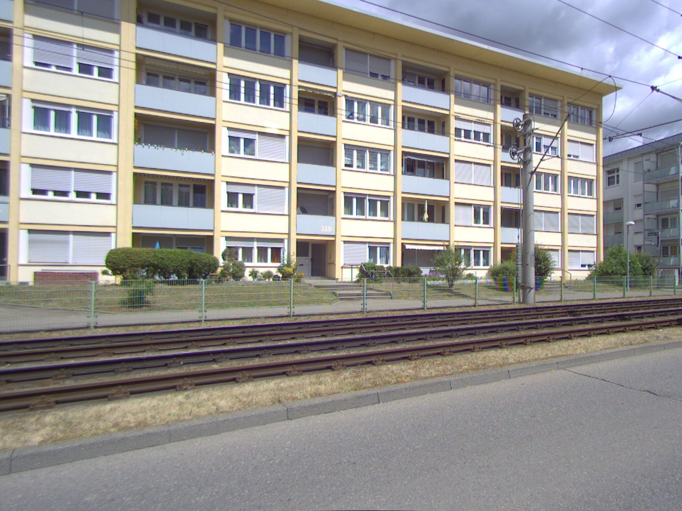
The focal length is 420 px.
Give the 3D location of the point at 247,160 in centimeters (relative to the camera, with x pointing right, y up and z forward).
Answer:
(-469, 463, 2165)

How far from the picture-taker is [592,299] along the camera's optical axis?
1723cm

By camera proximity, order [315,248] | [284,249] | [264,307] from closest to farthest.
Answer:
1. [264,307]
2. [284,249]
3. [315,248]

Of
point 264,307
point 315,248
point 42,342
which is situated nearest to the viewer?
point 42,342

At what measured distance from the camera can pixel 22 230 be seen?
1838 cm

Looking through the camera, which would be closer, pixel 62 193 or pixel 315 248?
pixel 62 193

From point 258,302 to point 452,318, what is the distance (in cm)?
688

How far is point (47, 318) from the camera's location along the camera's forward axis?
1117 cm

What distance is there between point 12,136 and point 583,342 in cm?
2157

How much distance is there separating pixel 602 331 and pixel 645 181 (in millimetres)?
43223

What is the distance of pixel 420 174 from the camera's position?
25026 mm

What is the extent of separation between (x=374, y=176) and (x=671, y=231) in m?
32.3

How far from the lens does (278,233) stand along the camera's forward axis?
22.2 meters

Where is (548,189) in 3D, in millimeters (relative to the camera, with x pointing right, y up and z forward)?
(14920, 4534, 29178)

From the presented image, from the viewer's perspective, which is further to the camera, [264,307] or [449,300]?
[449,300]

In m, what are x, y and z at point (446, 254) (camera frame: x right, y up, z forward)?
(5.21, 0.03, 20.46)

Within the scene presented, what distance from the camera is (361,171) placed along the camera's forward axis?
2390 centimetres

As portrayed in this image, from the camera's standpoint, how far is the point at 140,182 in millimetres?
20788

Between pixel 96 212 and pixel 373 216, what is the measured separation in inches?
530

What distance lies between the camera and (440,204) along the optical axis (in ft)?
88.3

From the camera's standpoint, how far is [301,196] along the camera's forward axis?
23538mm

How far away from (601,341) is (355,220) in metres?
17.0
